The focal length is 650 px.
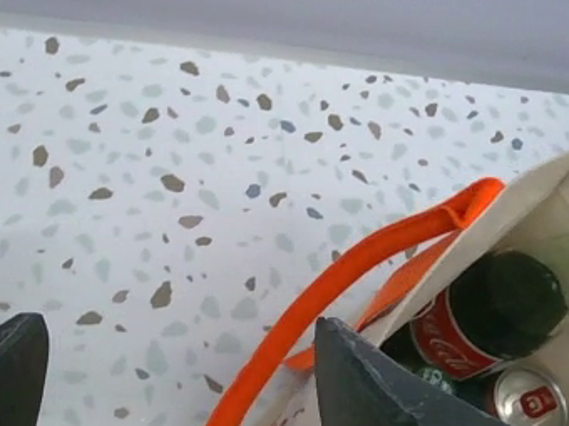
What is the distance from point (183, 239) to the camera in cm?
53.2

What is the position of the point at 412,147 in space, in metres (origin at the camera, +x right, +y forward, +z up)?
(0.123, 0.652, 0.063)

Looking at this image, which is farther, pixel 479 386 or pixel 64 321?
pixel 64 321

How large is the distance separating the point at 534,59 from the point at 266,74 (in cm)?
31.3

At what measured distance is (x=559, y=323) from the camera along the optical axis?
1.173ft

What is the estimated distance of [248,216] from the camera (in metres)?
0.561

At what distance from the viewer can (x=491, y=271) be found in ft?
1.176

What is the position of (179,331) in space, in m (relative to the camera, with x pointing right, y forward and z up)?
(-0.081, 0.495, -0.091)

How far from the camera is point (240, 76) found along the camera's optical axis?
62.9 cm

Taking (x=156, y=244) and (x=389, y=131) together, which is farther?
(x=389, y=131)

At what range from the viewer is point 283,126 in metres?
0.616

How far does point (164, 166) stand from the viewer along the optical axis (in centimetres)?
55.8

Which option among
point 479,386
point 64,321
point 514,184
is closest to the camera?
point 514,184

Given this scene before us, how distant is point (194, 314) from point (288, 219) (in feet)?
0.404

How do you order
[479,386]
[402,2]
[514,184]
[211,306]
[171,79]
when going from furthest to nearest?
[402,2]
[171,79]
[211,306]
[479,386]
[514,184]

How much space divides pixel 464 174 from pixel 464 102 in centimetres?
9.1

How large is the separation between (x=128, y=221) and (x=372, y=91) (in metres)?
0.290

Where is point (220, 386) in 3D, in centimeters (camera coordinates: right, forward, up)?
(-4.9, 48.6, -13.1)

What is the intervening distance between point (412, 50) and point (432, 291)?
0.465 metres

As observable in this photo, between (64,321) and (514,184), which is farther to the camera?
(64,321)

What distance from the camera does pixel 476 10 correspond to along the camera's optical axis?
673 millimetres

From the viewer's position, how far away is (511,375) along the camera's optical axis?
16.21 inches

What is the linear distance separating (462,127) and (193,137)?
28.2 centimetres
